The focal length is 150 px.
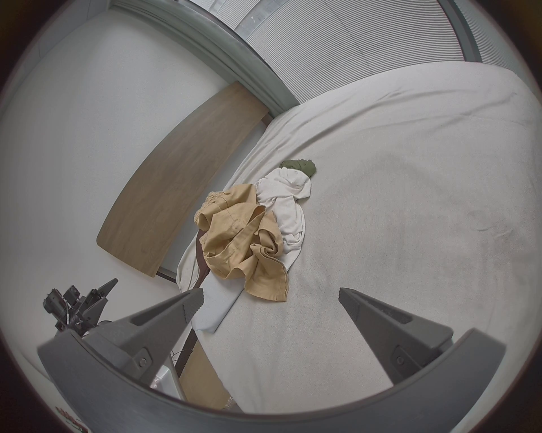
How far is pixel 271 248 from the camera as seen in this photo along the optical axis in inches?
11.15

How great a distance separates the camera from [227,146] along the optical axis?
910mm

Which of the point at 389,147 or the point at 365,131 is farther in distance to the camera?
the point at 365,131

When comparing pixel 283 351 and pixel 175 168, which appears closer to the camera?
pixel 283 351

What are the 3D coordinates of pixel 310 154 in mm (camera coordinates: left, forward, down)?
(-134, 456, -209)

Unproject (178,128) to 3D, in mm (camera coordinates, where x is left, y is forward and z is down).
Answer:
(561, 715, -540)

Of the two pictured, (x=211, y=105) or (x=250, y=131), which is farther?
(x=250, y=131)

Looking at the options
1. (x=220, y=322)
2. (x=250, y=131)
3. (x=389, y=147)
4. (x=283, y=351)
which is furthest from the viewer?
(x=250, y=131)

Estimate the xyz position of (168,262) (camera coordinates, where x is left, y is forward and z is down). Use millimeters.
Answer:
(602, 739, 267)

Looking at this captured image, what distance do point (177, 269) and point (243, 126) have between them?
1.034 meters

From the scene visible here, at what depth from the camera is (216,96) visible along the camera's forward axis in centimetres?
84.0

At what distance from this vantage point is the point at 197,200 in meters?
0.811

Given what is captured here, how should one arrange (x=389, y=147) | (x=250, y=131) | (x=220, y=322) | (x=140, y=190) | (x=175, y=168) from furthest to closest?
(x=250, y=131), (x=175, y=168), (x=140, y=190), (x=220, y=322), (x=389, y=147)

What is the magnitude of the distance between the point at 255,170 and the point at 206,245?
1.418 feet

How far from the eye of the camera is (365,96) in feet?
1.413

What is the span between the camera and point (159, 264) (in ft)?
2.189

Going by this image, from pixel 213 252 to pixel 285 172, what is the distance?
0.985 feet

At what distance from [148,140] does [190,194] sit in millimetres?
441

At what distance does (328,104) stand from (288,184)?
60.1cm

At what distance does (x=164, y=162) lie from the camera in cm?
68.6

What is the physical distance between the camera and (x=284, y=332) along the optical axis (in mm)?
213

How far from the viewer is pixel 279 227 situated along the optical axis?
1.105 feet

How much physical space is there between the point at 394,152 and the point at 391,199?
0.128 m
